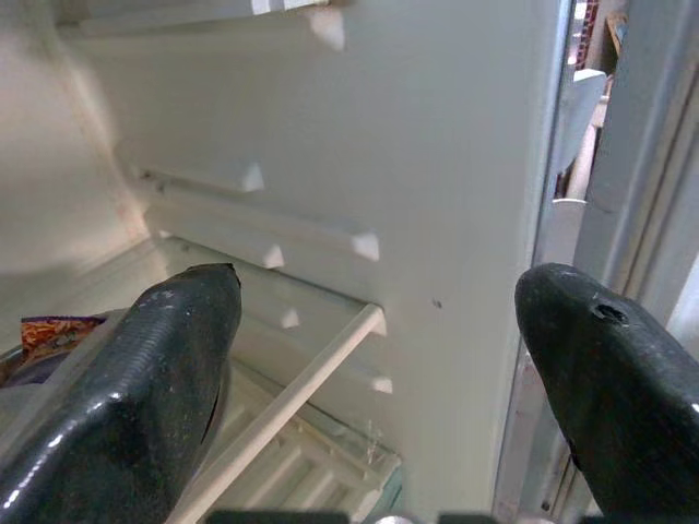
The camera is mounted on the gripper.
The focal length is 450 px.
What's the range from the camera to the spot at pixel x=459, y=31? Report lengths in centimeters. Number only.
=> 15.7
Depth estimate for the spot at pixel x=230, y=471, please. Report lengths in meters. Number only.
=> 0.216
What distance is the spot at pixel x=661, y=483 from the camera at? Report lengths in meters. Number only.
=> 0.060
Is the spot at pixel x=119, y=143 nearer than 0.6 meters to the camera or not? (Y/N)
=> Y
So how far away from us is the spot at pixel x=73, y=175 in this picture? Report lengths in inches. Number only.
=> 14.6
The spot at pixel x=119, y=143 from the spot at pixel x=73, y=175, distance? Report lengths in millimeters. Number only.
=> 55
